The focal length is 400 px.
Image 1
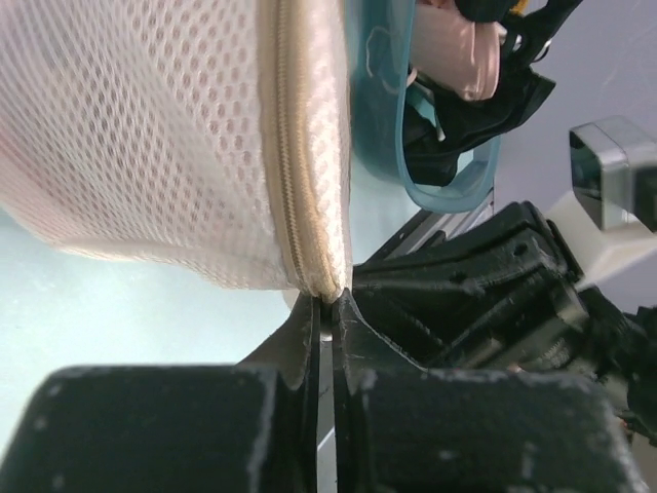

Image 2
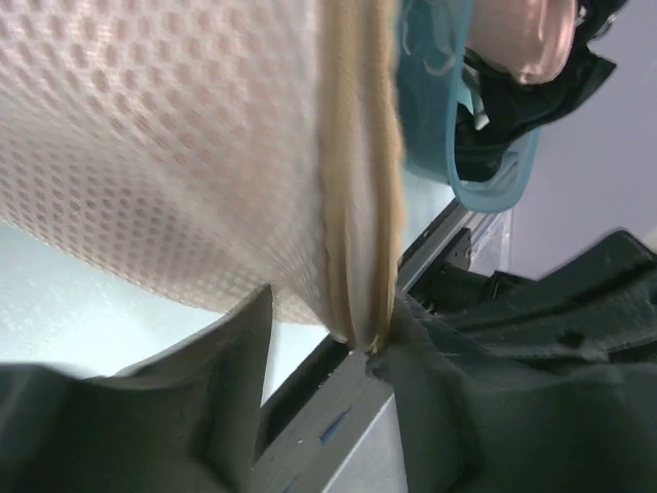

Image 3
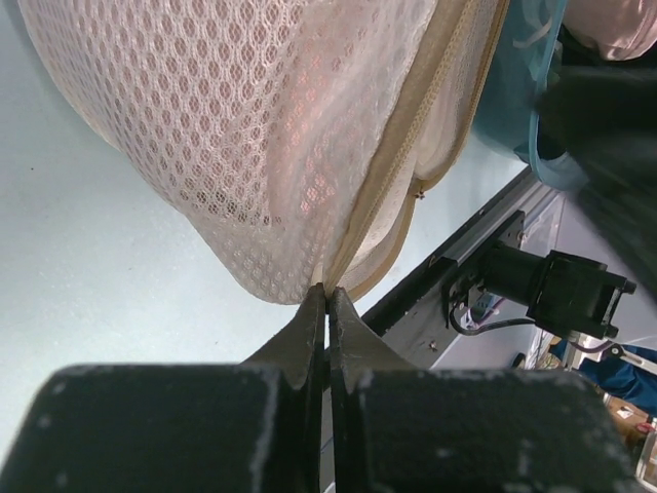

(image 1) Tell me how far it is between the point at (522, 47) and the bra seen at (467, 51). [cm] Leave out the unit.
10.7
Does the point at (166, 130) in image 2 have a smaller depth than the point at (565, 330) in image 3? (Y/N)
Y.
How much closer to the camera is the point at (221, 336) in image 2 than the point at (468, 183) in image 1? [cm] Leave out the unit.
39.8
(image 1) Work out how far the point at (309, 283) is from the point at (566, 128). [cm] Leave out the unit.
64.0
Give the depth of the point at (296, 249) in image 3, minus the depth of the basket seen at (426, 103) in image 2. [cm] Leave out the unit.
-17.2
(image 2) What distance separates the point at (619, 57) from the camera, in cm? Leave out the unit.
51.6
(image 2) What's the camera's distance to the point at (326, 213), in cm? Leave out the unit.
12.4
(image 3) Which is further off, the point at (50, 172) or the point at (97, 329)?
point at (97, 329)
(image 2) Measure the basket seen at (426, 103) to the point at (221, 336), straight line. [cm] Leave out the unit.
26.2
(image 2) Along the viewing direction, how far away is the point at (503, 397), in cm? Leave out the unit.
4.7
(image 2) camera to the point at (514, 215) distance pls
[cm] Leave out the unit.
72.4
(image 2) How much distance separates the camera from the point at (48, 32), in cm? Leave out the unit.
9.3
